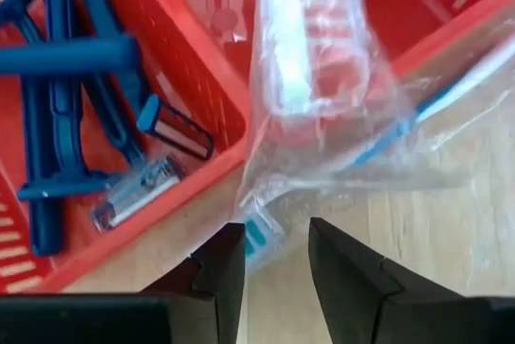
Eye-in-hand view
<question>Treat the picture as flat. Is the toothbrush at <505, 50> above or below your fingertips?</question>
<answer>Above</answer>
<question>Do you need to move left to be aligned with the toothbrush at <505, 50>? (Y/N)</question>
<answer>N</answer>
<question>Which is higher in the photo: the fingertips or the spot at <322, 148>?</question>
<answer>The spot at <322, 148></answer>
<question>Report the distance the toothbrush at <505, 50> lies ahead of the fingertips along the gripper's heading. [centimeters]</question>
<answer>Approximately 3.8 cm</answer>
